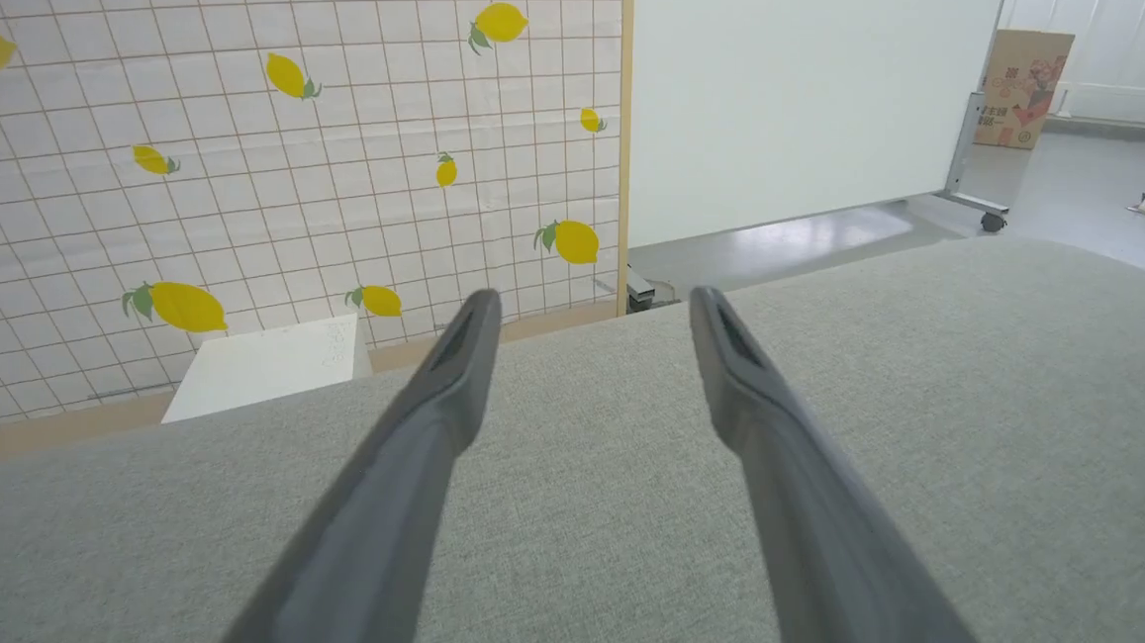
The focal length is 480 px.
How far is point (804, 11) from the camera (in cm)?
103.7
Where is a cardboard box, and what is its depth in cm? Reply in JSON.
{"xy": [1028, 52], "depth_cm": 192.3}
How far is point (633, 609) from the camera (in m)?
0.168
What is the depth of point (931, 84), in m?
1.265
